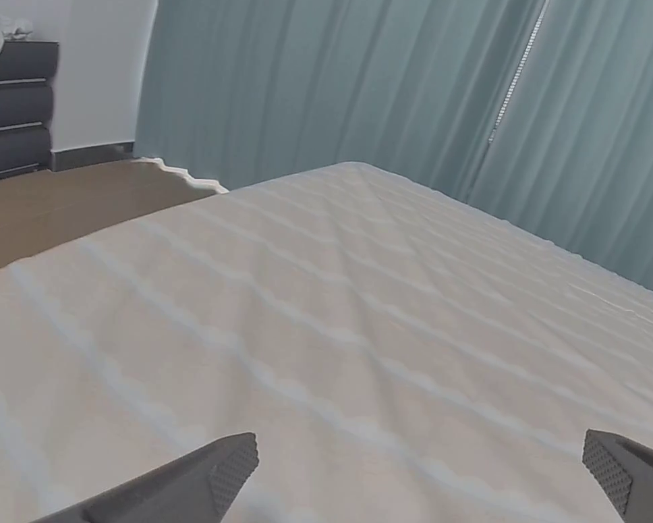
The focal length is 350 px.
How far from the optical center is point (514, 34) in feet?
2.984

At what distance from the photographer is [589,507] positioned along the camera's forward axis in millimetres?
168

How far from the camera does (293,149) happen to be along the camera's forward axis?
144.2cm

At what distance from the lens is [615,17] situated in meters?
0.730

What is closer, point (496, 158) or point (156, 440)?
point (156, 440)

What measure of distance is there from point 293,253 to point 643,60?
127.6 cm

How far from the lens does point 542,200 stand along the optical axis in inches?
41.29

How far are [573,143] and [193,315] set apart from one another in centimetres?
121.3

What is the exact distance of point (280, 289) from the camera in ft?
1.138

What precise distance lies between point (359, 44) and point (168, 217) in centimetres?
108.7

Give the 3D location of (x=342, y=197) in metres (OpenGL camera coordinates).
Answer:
(0.027, 0.118, -0.644)

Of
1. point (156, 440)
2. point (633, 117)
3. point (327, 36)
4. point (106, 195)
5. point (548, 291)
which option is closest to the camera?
point (156, 440)

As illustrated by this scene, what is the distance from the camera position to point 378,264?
43.8 centimetres

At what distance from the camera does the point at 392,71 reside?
1.144 metres

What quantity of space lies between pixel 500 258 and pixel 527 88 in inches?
29.92

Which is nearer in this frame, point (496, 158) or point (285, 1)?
point (496, 158)

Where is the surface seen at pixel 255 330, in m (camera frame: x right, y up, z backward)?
(-0.059, -0.055, -0.288)

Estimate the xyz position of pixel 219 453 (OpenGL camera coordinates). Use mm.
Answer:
(-30, -49, -85)

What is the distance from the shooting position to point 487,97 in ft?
3.350

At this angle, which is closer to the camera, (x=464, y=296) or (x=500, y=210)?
(x=464, y=296)

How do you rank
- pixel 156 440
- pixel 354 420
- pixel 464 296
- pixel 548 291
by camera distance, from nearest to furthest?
pixel 156 440 → pixel 354 420 → pixel 464 296 → pixel 548 291

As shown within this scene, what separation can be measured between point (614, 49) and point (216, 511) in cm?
139.3

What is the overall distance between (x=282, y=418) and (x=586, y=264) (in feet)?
2.813
